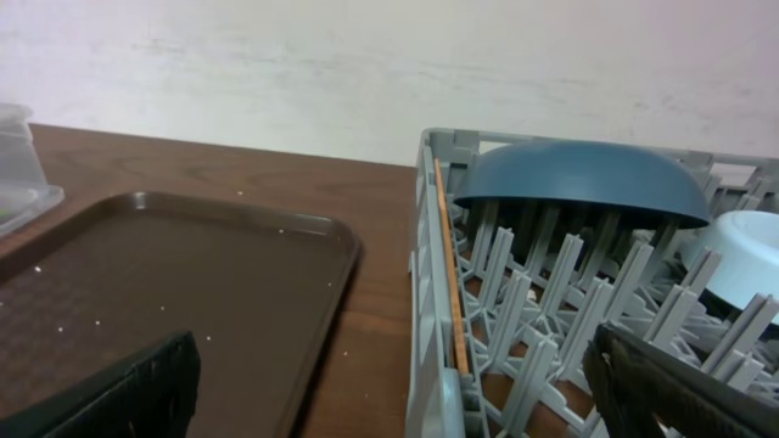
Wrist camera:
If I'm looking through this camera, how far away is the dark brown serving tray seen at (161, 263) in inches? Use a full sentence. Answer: The distance from the camera to the dark brown serving tray seen at (161, 263) is 14.7 in.
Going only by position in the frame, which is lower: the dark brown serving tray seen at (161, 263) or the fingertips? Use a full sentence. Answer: The fingertips are lower in the frame.
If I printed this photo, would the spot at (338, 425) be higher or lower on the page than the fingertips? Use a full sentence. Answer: The spot at (338, 425) is lower in the photo.
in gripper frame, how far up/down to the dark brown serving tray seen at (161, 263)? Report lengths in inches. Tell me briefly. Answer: Shift 4.9 in down.
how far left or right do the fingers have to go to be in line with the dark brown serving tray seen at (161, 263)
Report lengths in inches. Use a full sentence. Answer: The left/right displacement of the dark brown serving tray seen at (161, 263) relative to the tool tip is 8.5 in to the left.
